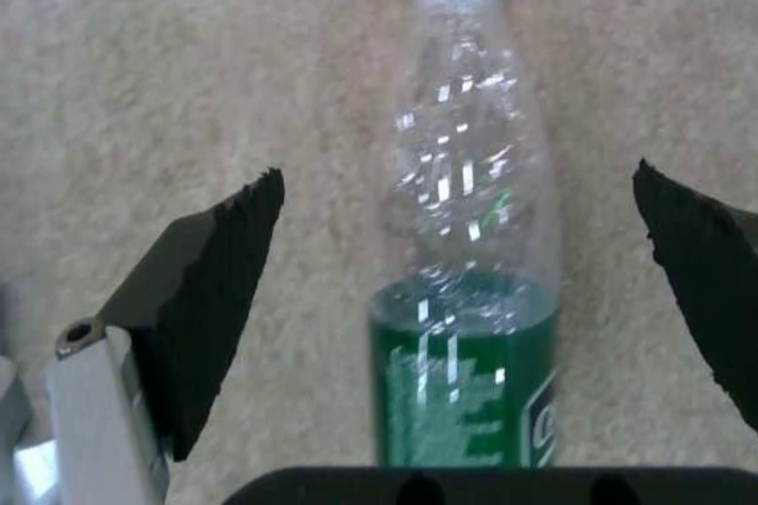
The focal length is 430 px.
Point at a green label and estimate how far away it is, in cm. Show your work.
Pixel: (461, 401)
Opposite edges: (375, 390), (553, 390)
Size in the image = 553 - 375 = 178 px
Physical size ≈ 5.3 cm
Depth = focal length * physical size / size in the image = 430 * 5.3 / 178 = 12.8 cm
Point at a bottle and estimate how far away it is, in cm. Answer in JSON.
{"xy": [465, 308], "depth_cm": 12.2}
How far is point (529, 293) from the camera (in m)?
0.126
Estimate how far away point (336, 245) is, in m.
0.178
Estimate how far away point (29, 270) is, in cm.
21.3
